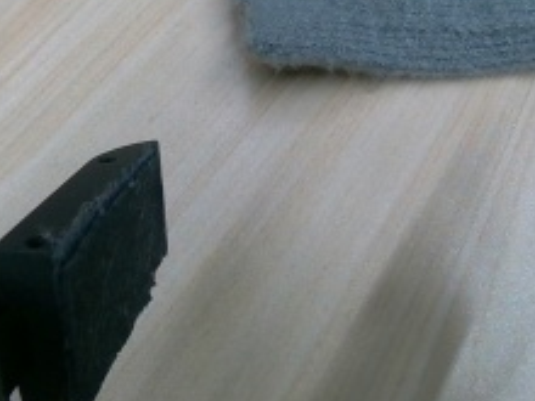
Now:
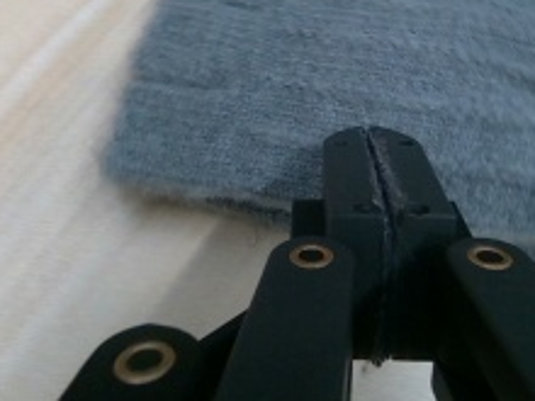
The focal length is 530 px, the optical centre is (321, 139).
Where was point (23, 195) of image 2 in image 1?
[89, 8]
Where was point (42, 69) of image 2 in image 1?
out of view
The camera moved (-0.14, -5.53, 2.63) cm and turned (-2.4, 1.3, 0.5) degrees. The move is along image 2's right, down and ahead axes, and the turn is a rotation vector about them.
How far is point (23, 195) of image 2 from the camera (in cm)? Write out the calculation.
In image 1: (89, 8)
Lens distortion: small
Corrected for the turn = (89, 8) rotated by (2.4, -1.3, -0.5) degrees = (71, -15)
Disparity in y = -15 − 195 = -210 px
Pixels from centre = -15 − 139 = -154 px
Depth = (focal length × move down − pixels from centre × move ahead) ÷ disparity = (530 × (-5.53) − (-154) × 2.63) ÷ (-210) = (-2930.9 − (-405.02)) ÷ (-210) = -2525.88 ÷ (-210) = 12.0 cm
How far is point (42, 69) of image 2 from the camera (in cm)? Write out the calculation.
In image 1: out of view, so can't triangulate
Depth ≈ 13.2 cm
